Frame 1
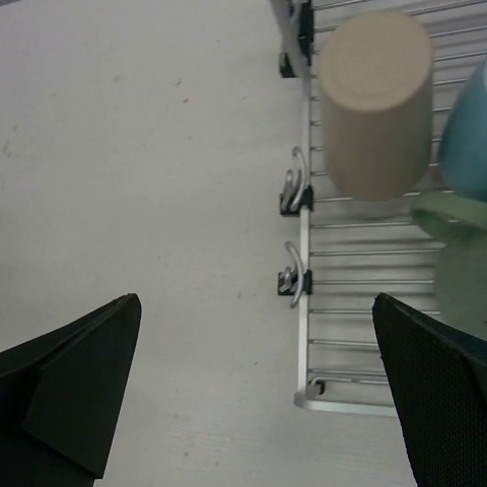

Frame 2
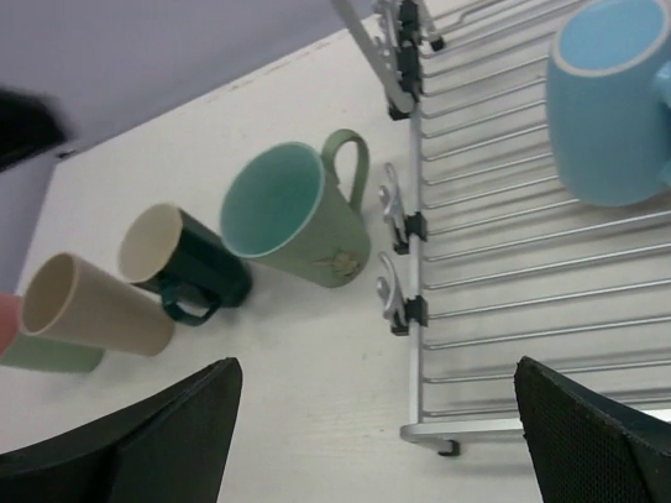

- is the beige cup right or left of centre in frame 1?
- Right.
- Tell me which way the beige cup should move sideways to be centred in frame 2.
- Right.
